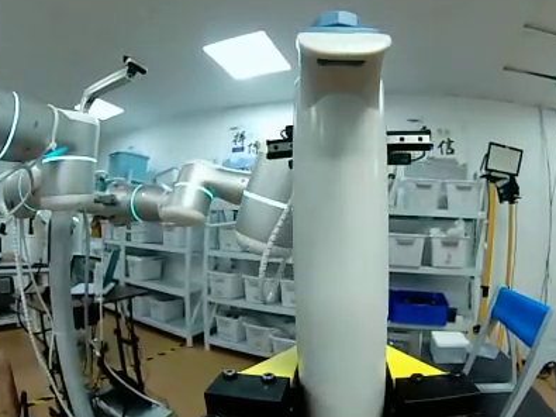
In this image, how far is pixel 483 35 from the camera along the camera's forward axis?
1.491 m

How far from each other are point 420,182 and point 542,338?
1933 millimetres

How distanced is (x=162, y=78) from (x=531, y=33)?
3.313m

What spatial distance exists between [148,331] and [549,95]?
4856 millimetres

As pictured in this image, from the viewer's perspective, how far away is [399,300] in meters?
2.214

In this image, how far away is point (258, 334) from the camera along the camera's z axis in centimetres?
235.5

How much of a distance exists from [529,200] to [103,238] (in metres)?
5.049

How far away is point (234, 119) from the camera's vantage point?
3439 millimetres

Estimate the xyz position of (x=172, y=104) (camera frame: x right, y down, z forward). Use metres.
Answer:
(-1.402, -1.325, 3.505)

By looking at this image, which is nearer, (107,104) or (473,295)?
(473,295)

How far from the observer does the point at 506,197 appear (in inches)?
70.93

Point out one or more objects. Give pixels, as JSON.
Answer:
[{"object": "pipette", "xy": [344, 251]}]

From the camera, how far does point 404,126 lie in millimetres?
2607

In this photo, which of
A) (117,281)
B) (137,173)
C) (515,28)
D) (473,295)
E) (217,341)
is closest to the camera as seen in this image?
(515,28)

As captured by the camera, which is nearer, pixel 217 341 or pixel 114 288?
pixel 114 288

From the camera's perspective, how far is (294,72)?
262.9cm

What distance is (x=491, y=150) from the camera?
153.2cm

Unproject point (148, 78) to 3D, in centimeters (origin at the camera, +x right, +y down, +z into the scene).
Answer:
(-145.7, -139.9, 277.9)
